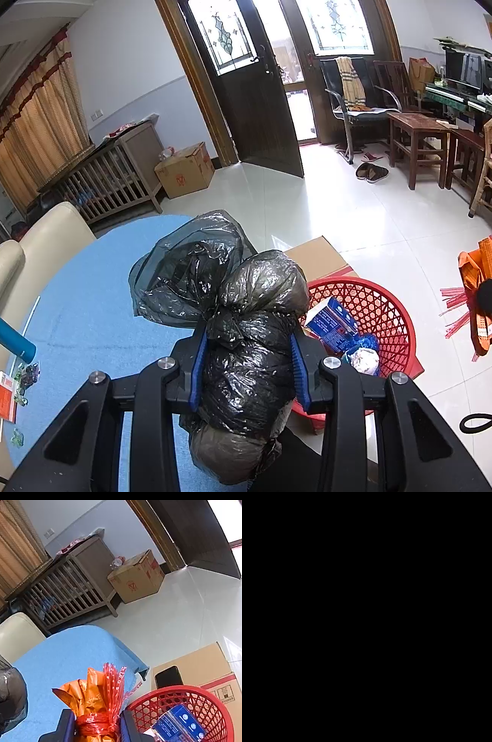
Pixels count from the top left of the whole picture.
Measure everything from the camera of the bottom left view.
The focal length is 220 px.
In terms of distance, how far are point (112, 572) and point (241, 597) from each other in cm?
142.5

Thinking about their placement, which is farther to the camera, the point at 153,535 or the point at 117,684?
the point at 153,535

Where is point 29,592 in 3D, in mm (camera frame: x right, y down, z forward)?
(-1136, -391, 2592)

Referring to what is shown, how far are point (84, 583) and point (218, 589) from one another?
131.1cm

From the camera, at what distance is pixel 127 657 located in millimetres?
525

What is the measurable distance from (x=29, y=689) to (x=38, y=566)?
9.269ft

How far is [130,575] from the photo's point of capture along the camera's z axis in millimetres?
2262

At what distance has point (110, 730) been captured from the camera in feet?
0.323

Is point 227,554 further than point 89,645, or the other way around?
point 227,554

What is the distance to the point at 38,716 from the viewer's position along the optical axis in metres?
0.495

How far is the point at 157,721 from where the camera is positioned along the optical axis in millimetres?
375

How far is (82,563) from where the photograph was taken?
2145 mm

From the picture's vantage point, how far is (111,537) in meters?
2.528

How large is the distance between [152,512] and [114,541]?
1.979 ft

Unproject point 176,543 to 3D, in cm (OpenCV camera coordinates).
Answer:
(64.2, -88.1, 233.5)

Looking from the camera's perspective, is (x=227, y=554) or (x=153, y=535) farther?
(x=153, y=535)

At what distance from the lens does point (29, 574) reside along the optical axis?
324.2 centimetres
